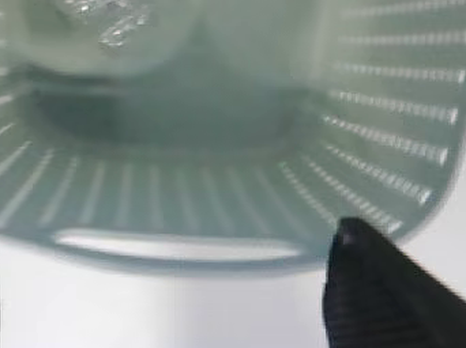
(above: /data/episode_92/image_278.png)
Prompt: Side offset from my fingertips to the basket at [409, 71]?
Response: Right by 3.3 inches

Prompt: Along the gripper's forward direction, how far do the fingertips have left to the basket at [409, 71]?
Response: 4.0 inches

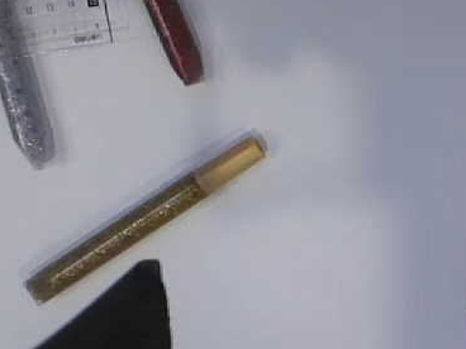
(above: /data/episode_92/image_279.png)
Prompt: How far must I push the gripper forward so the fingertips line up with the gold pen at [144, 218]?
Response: 6.0 inches

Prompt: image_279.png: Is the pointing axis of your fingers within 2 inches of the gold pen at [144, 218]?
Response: No

